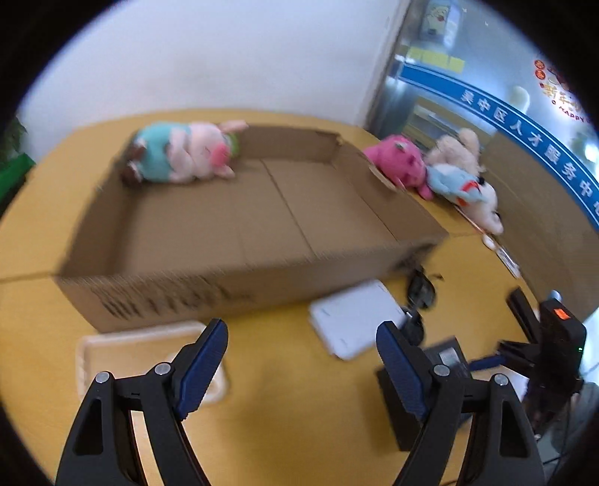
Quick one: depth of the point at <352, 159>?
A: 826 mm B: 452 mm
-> B
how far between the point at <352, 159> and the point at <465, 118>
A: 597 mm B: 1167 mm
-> A
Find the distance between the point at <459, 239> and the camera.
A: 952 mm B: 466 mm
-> B
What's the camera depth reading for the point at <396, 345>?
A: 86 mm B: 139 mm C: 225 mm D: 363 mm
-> A
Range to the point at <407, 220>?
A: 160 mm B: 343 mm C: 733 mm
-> B
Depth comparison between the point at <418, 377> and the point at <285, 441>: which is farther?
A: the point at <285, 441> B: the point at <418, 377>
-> A
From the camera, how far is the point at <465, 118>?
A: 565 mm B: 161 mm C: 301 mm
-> A
